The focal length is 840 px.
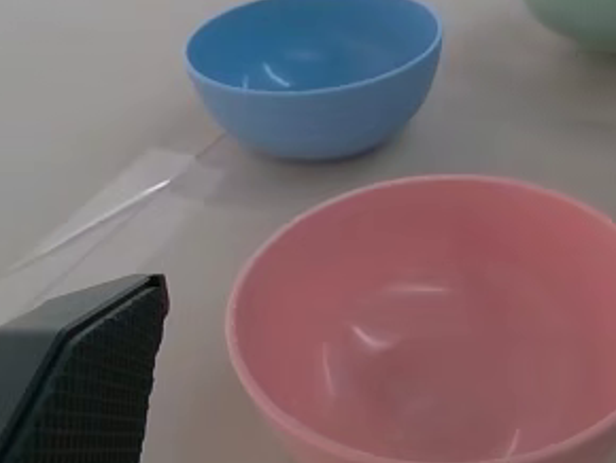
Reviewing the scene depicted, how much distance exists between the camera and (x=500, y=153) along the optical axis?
41.8cm

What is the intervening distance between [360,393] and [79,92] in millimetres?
325

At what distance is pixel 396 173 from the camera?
1.369ft

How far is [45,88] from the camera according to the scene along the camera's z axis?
0.548 meters

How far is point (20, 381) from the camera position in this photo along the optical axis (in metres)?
0.071

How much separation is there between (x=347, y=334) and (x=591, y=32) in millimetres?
265

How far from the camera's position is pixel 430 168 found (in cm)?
41.5

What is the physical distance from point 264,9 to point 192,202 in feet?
0.456

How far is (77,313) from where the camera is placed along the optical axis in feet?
0.272

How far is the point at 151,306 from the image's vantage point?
0.097 m

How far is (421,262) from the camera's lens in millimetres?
323

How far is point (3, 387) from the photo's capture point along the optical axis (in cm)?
7.1

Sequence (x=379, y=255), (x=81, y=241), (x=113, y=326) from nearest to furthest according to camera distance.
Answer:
(x=113, y=326)
(x=379, y=255)
(x=81, y=241)

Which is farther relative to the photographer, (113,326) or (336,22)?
(336,22)

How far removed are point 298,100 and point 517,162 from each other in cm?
11.1

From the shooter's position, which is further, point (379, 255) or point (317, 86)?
point (317, 86)

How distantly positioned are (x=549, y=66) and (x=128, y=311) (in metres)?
0.440

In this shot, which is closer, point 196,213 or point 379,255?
point 379,255

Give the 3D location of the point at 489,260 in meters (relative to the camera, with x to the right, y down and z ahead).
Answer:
(0.069, 0.011, 0.315)

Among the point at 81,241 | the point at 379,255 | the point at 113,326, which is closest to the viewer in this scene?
the point at 113,326

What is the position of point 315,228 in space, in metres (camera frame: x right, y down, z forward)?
(0.003, -0.001, 0.305)

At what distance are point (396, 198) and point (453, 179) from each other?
0.88 inches

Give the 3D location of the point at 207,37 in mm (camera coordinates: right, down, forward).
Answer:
(-54, -106, 467)
